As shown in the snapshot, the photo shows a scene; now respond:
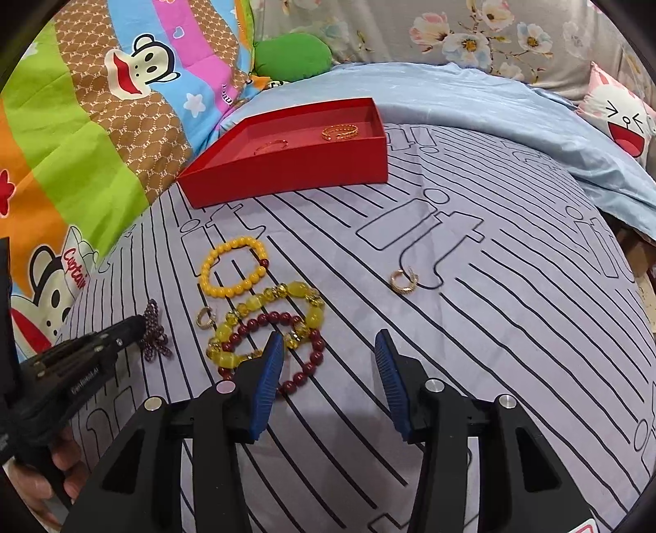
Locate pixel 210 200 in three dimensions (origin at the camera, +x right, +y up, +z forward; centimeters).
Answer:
(-14.2, 9.1, 27.2)

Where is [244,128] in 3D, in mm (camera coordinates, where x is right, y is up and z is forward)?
(-159, 276, 401)

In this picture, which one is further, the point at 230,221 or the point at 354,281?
the point at 230,221

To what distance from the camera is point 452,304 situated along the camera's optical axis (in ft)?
0.48

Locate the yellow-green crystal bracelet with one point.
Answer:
(271, 316)

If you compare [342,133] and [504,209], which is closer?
[504,209]

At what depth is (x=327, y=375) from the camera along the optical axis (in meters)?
0.13

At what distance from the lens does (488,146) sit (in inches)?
11.30

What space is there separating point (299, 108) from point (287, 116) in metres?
0.03

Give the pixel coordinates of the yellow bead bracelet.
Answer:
[232, 267]

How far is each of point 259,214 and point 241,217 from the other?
22 mm

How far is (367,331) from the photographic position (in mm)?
147

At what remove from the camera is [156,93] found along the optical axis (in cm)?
31.2

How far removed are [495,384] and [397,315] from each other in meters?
0.07

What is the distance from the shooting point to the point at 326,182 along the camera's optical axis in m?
0.25

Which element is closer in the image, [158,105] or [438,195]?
[438,195]

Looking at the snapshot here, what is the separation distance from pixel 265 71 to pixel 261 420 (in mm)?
1108

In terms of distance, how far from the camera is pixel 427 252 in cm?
17.6

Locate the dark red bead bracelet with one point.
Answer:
(306, 371)

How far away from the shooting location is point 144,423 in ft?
0.17
